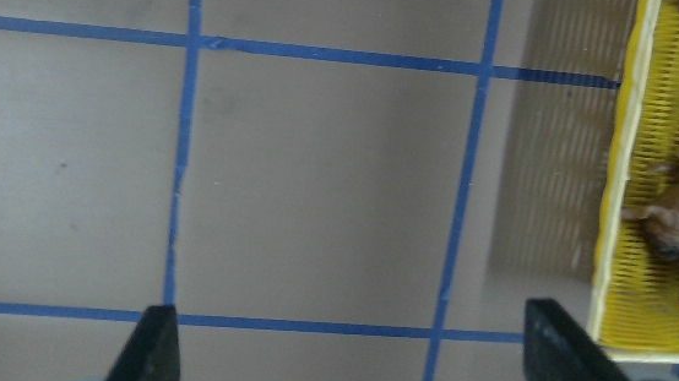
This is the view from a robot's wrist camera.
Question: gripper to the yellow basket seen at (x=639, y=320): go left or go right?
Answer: right

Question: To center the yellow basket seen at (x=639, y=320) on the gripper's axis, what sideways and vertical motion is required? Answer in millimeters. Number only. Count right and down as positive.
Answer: 271, 157

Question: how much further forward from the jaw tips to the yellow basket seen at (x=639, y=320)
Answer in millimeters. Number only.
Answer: 307

